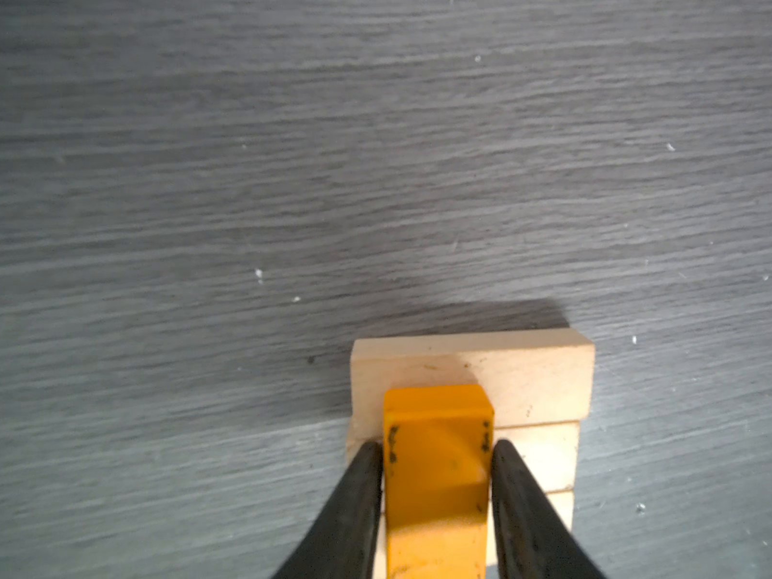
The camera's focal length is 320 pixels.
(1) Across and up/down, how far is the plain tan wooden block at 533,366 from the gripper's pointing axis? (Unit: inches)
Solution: 1.2 in to the right, 0.9 in up
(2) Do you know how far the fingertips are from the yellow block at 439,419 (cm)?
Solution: 2.5 cm
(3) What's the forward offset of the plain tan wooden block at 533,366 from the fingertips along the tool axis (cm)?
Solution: 1.3 cm
